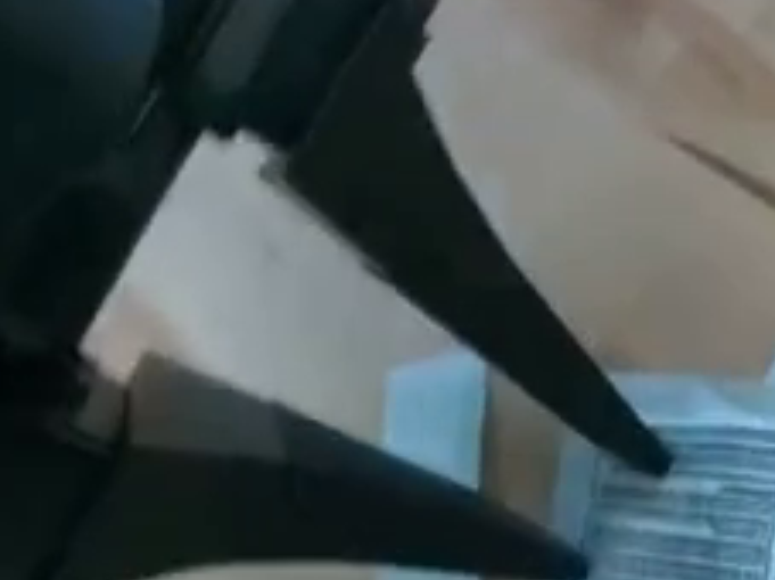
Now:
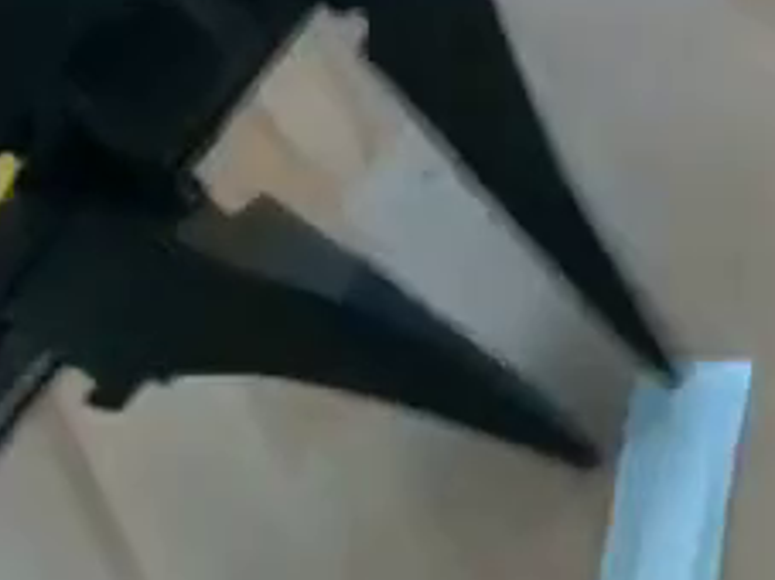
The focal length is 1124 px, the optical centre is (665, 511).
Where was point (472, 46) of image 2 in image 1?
moved
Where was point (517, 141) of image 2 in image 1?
moved
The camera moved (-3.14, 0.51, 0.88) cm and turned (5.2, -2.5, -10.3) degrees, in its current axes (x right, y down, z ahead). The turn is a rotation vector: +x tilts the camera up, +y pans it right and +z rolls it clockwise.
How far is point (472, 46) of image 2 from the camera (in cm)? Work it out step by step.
In image 1: it moved, so can't triangulate
Depth by eye ≈ 14.9 cm
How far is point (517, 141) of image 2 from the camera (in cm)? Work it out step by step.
In image 1: it moved, so can't triangulate
Depth by eye ≈ 15.8 cm
